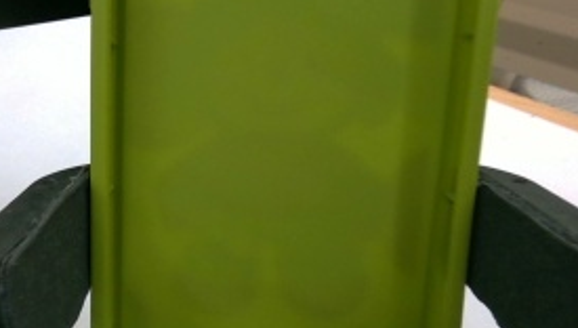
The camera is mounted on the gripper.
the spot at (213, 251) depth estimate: 9 cm
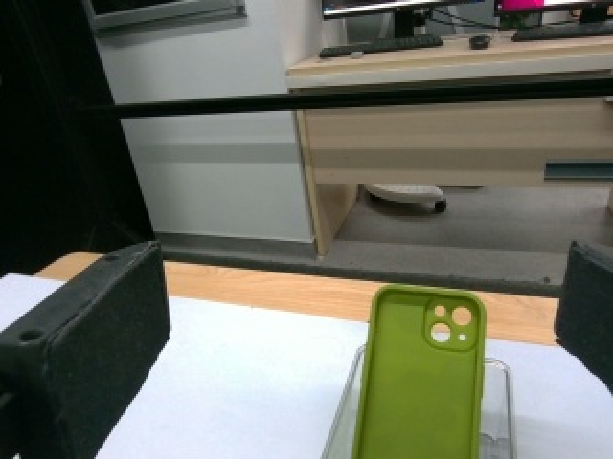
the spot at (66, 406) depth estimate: 6 cm
